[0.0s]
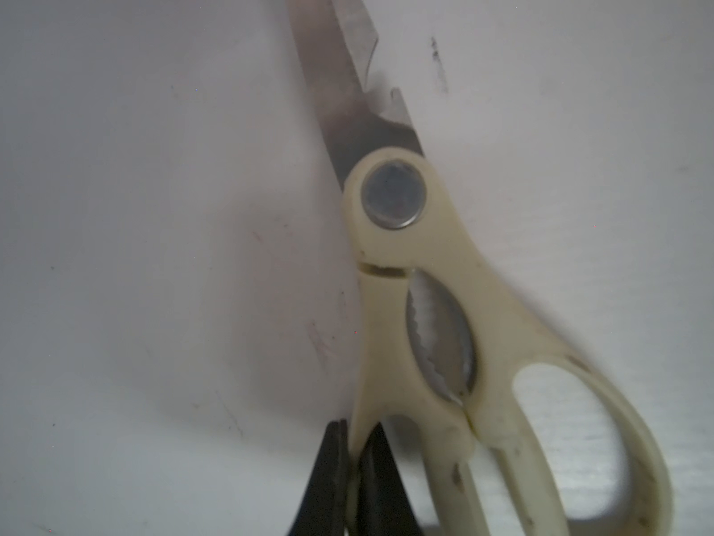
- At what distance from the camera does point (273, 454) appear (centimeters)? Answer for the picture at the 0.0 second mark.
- About 10.7 cm
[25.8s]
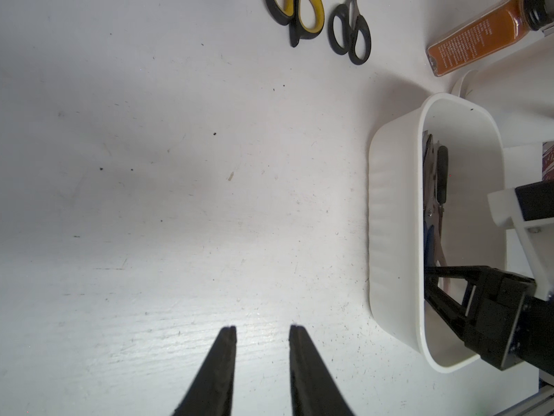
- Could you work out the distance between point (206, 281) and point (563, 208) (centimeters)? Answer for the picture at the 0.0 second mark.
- About 11.1 cm
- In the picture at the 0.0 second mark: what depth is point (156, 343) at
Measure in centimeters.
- About 11.2 cm
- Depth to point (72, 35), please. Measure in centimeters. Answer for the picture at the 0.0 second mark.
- About 10.6 cm
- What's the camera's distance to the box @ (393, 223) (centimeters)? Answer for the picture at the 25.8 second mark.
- About 23.3 cm
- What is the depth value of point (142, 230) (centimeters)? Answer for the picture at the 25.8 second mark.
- About 16.2 cm
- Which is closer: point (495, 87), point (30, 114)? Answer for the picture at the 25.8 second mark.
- Point (30, 114)
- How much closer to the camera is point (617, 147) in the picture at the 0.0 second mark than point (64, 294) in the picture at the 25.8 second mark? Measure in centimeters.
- 6.7 cm
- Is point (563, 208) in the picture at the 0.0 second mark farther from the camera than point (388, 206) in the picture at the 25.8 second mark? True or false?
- False
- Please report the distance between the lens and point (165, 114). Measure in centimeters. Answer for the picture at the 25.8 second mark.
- About 17.0 cm
